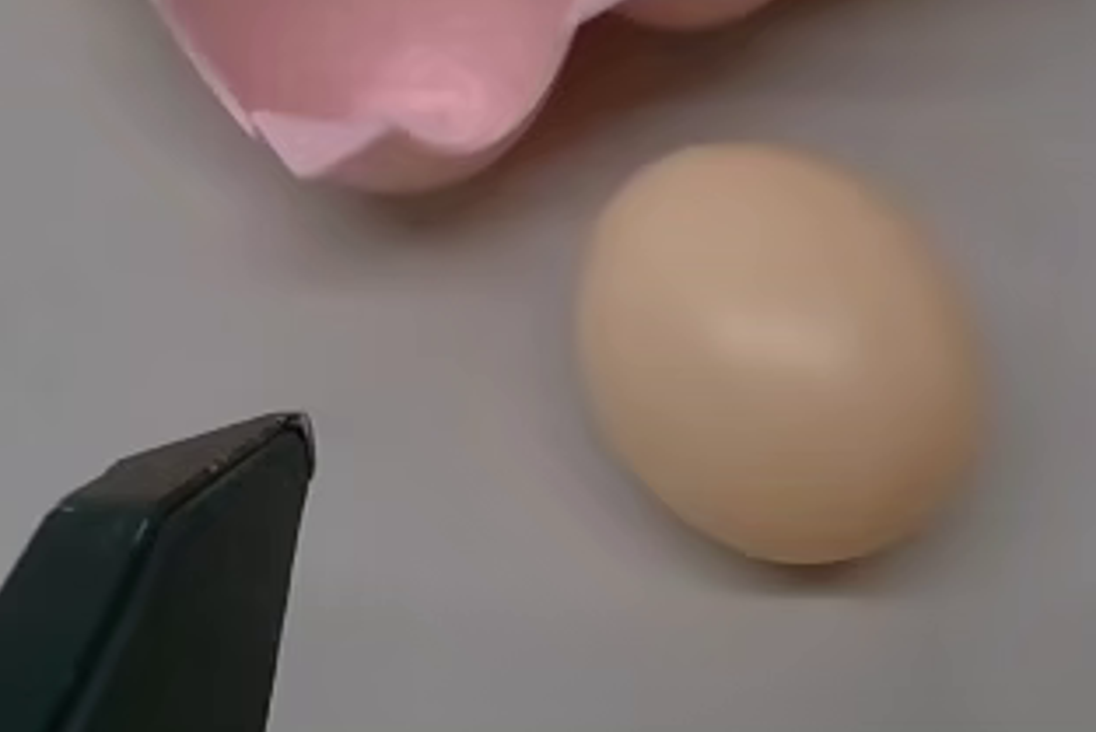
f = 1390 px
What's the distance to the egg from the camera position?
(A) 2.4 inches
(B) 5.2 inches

B

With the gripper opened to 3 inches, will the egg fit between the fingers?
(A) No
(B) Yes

B

